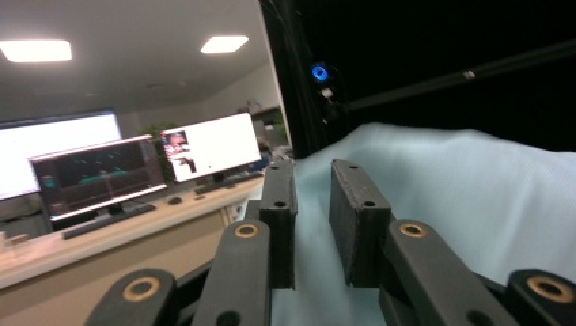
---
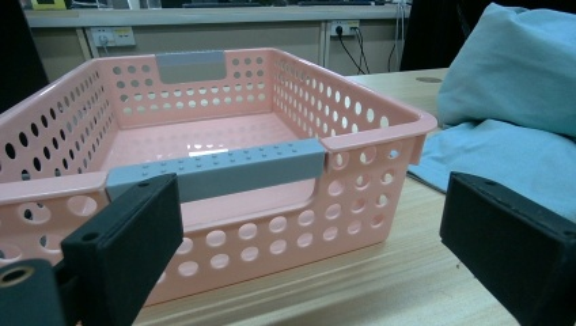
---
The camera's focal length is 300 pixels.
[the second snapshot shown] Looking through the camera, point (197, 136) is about 0.3 meters away.
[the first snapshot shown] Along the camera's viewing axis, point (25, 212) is 4.2 meters out.
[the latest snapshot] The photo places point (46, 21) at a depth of 1.3 meters.
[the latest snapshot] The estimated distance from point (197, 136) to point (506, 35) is 0.3 meters.
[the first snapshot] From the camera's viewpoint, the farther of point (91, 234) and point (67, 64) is point (67, 64).
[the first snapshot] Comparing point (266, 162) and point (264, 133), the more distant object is point (264, 133).
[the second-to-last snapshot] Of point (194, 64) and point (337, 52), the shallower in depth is point (337, 52).
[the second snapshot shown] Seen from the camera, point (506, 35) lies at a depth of 0.3 meters.
